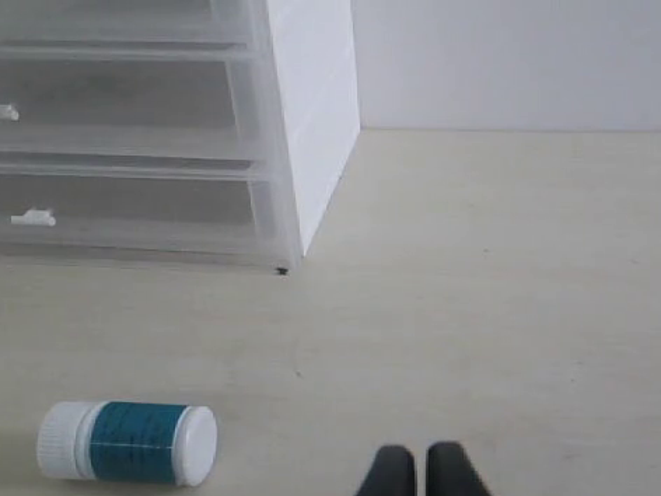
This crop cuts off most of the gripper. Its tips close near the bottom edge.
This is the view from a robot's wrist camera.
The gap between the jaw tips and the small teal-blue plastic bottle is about 9.2 inches.
